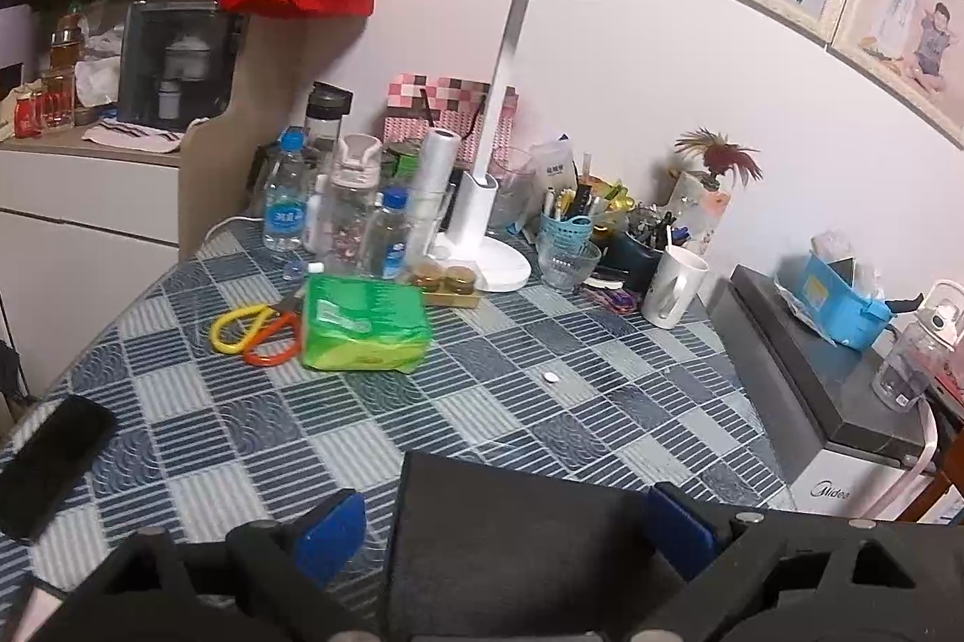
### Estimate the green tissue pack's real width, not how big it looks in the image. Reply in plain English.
The estimated width of the green tissue pack is 133 mm.

